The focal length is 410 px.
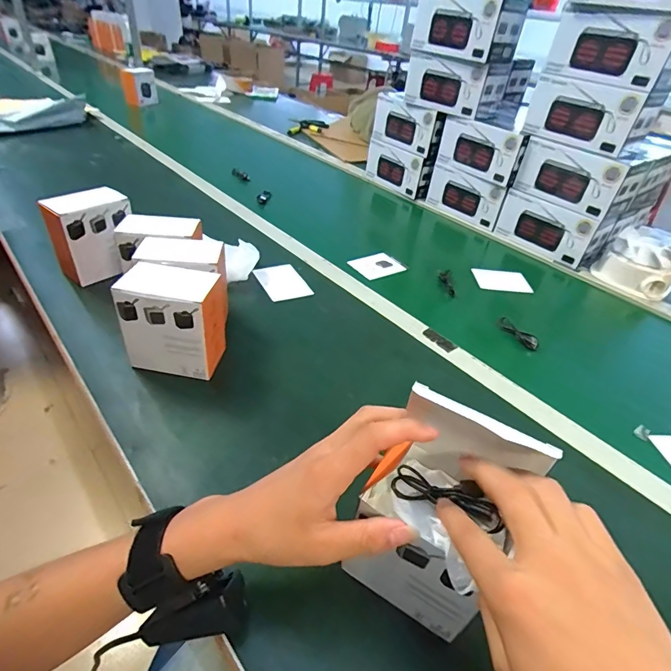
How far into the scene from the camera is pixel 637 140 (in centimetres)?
72.6

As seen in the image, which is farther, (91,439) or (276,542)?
(91,439)

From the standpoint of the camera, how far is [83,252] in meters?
0.569

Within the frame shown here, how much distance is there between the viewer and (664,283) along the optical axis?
73.3 cm

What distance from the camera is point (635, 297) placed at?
0.762 meters

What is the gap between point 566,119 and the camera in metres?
0.751

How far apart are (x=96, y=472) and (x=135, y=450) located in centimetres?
91.7

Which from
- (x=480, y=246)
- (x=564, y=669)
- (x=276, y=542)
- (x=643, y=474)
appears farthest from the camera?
(x=480, y=246)

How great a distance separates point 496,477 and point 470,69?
0.840 m

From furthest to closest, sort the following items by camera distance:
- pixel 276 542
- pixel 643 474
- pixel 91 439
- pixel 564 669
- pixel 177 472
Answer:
pixel 91 439, pixel 643 474, pixel 177 472, pixel 276 542, pixel 564 669

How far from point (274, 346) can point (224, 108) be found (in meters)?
1.352

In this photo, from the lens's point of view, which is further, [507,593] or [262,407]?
[262,407]

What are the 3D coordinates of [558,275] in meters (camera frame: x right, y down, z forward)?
(0.457, -0.122, 0.846)

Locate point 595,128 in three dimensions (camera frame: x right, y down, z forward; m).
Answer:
(0.453, -0.360, 0.720)

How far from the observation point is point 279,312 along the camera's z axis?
60.4cm

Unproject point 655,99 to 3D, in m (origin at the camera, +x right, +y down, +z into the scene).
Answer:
(0.531, -0.392, 0.685)

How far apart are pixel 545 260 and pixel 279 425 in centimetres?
67.3

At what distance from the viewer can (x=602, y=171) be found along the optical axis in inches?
28.34

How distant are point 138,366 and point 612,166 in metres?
0.806

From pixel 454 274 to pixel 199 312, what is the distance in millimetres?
745

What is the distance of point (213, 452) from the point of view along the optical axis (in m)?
0.429

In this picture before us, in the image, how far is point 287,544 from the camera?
10.08 inches

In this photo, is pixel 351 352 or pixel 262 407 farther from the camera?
pixel 351 352
